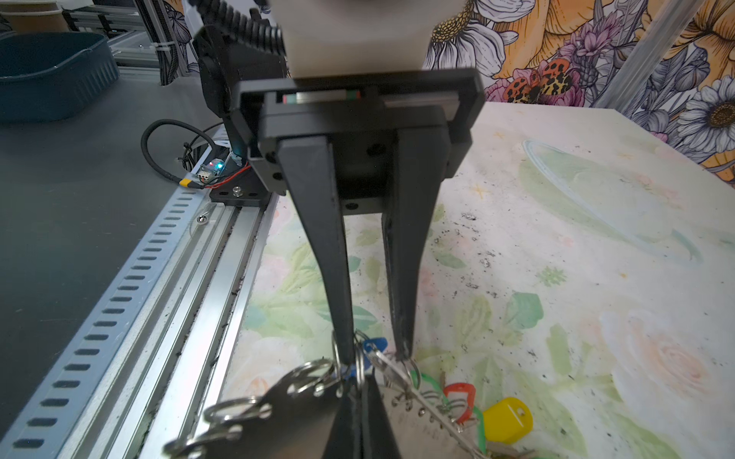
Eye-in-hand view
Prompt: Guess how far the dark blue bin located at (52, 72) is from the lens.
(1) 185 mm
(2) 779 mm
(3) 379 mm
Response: (3) 379 mm

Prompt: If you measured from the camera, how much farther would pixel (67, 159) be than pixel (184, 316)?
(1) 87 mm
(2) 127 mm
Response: (2) 127 mm

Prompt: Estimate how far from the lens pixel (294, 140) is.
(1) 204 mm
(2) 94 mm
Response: (2) 94 mm

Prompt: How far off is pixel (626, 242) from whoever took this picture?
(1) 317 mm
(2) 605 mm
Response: (1) 317 mm

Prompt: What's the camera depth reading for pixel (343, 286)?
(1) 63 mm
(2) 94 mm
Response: (2) 94 mm

